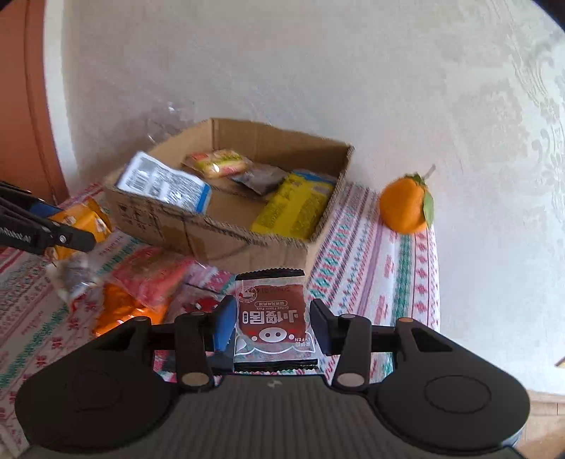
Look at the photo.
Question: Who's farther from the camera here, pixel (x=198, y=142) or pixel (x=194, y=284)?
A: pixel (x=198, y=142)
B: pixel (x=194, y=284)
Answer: A: pixel (x=198, y=142)

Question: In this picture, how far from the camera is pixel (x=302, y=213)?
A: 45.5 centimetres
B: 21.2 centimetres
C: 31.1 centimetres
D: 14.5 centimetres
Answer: C: 31.1 centimetres

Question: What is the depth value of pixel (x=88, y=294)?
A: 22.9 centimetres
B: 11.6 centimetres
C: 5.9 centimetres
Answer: A: 22.9 centimetres

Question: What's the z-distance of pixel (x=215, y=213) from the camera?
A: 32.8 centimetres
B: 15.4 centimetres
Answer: A: 32.8 centimetres

